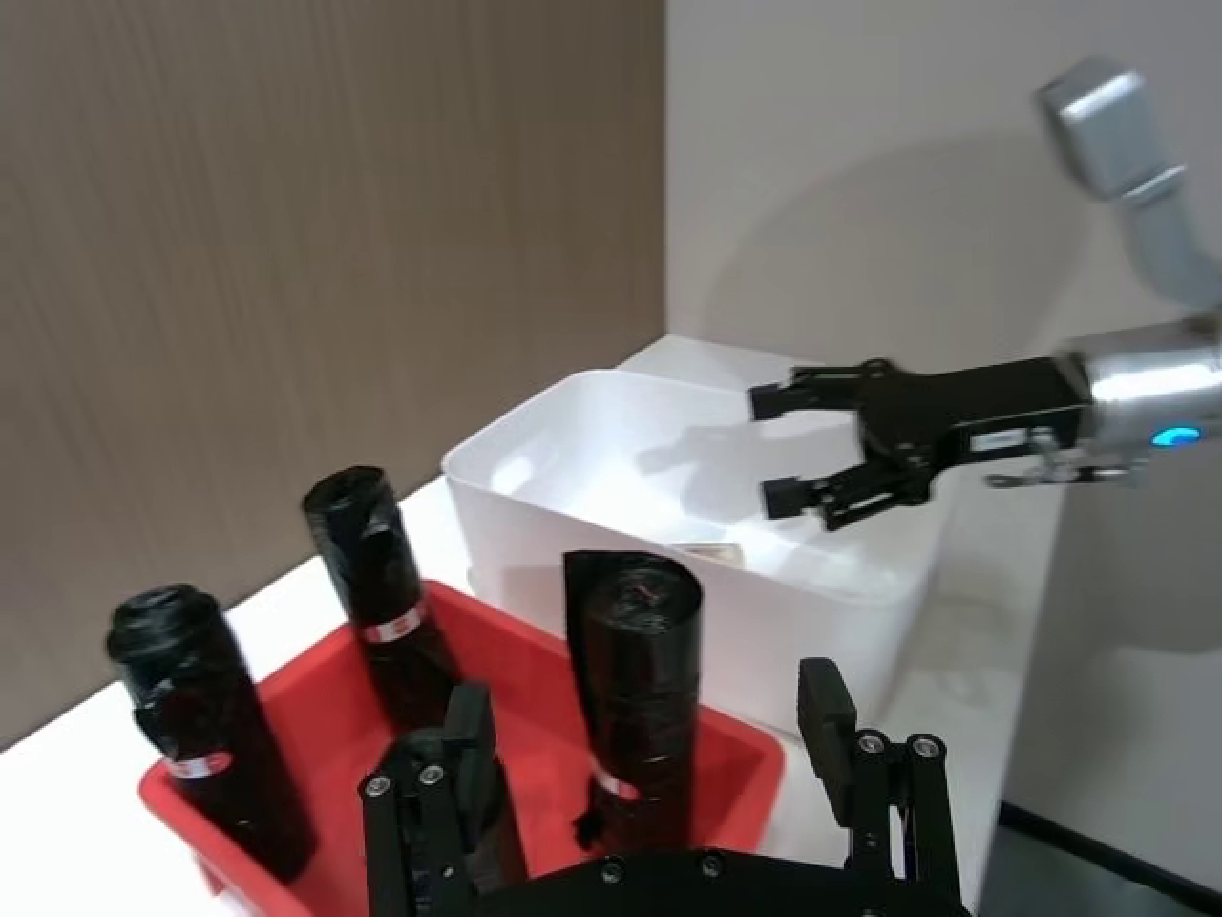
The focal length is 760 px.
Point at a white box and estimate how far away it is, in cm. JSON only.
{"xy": [617, 459], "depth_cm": 63.1}
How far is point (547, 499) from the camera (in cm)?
59.4
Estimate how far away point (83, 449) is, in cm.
43.6
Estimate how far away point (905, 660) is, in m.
0.480
